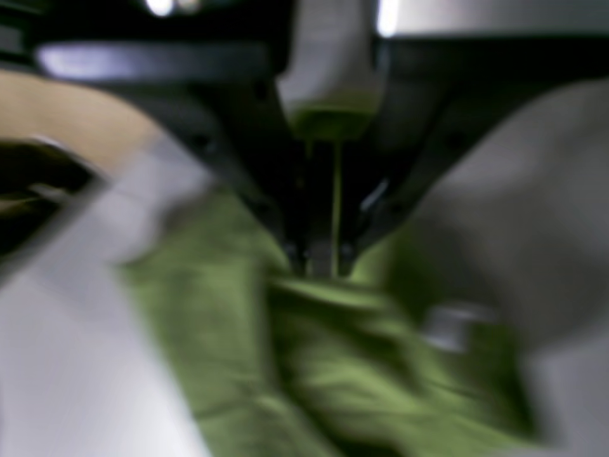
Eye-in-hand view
I need the actual distance from the spot at (285, 320) to the spot at (566, 402), not the on-screen one. A rough figure will do. Don't use digits.
=> seven inches
the camera and the spot at (285, 320) less than 20 inches apart?
=> yes
Estimate the camera's range to the spot at (63, 266). A rough figure will do. Don't use digits.
=> twelve inches
